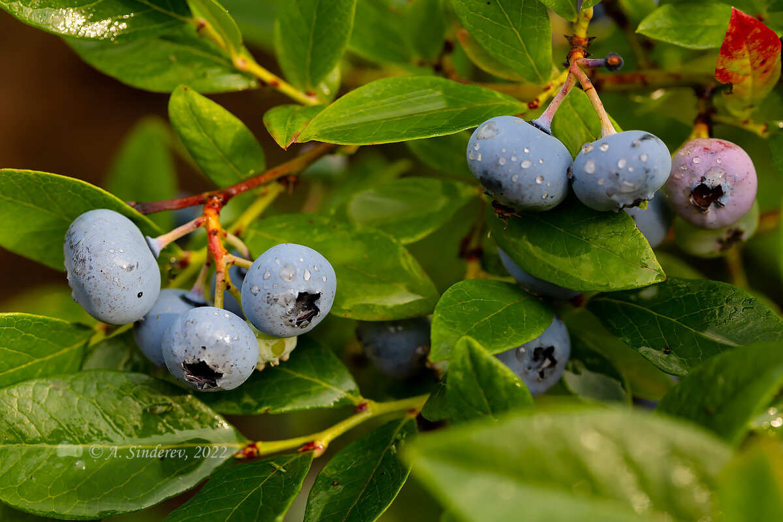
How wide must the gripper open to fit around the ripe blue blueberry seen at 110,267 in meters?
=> 0.016 meters
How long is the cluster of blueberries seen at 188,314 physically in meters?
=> 0.033 meters
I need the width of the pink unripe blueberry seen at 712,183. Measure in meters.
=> 0.013 meters
